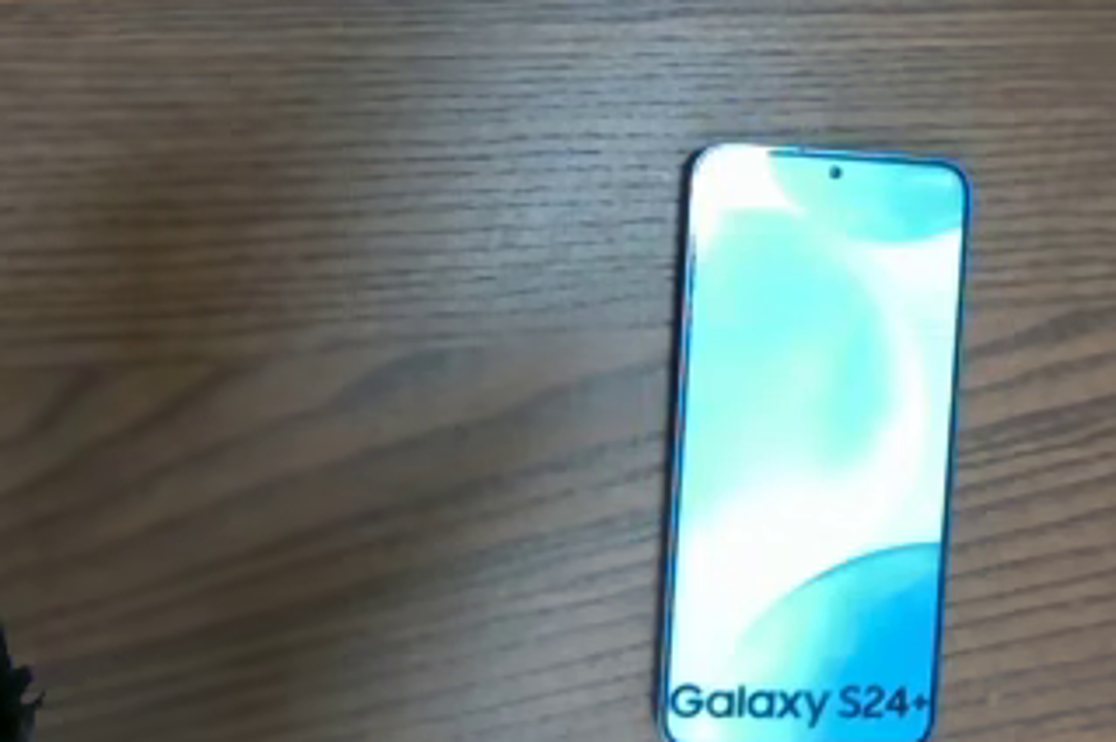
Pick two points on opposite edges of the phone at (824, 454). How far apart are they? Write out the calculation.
Physical size ≈ 7.3 cm
Edges: (676, 445), (949, 462)
Size in pixels = sqrt((949 - 676)^2 + (462 - 445)^2) = 274 px
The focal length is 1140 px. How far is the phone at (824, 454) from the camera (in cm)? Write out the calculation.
Depth = focal length * physical size / size in pixels = 1140 * 7.3 / 274 = 30.4 cm
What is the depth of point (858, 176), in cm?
29.4
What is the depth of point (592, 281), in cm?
29.5
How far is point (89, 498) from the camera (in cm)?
28.0
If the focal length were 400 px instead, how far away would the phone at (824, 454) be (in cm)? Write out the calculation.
Depth = focal length * physical size / size in pixels = 400 * 7.3 / 274 = 10.7 cm
